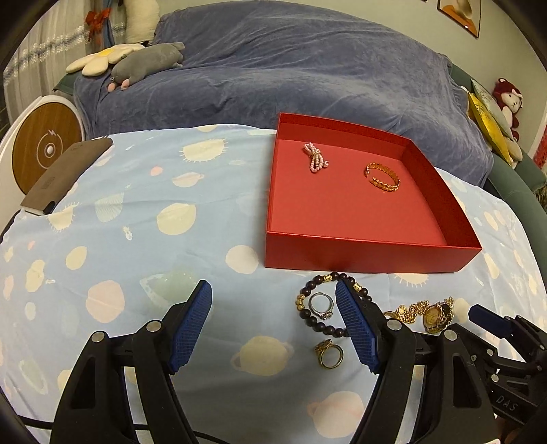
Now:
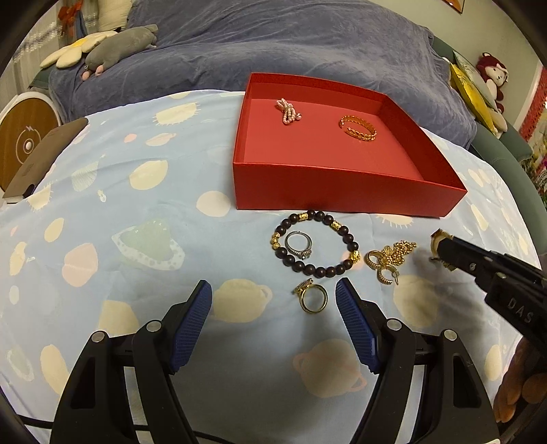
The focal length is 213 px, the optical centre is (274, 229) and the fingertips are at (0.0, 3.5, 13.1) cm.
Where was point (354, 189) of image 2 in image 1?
[378, 255]
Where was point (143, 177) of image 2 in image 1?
[171, 220]
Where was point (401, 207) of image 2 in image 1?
[418, 267]
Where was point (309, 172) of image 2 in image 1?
[336, 242]
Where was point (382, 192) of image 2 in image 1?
[403, 256]
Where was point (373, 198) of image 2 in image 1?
[393, 260]
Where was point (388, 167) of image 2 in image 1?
[409, 224]
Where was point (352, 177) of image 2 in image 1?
[375, 245]
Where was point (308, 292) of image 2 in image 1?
[326, 351]
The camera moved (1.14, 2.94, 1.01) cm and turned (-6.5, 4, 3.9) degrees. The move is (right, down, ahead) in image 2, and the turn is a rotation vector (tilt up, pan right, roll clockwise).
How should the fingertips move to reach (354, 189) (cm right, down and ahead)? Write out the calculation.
In image 1: (378, 255)
Lens distortion: too large to triangulate
Depth ≈ 16.0 cm
Right of the camera ≈ 6.4 cm
Down from the camera ≈ -3.2 cm
Offset = (right, down, depth) - fingertips = (6.4, -3.2, 16.0) - (0.0, 3.5, 13.1) = (6.4, -6.7, 2.9) cm
Would the fingertips close on that exact spot? no
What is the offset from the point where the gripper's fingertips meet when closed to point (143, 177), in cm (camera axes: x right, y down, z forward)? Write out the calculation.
In image 1: (171, 220)
Lens distortion: too large to triangulate
Depth ≈ 18.4 cm
Right of the camera ≈ -13.5 cm
Down from the camera ≈ -5.5 cm
Offset = (right, down, depth) - fingertips = (-13.5, -5.5, 18.4) - (0.0, 3.5, 13.1) = (-13.5, -9.0, 5.3) cm
Would the fingertips close on that exact spot? no
